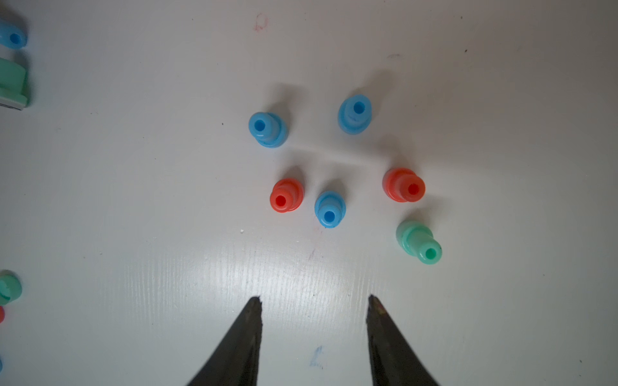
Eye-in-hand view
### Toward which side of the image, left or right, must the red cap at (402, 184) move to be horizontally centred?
Left.

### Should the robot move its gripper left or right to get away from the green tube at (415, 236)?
Left.

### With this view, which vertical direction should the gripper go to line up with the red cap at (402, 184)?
Up.

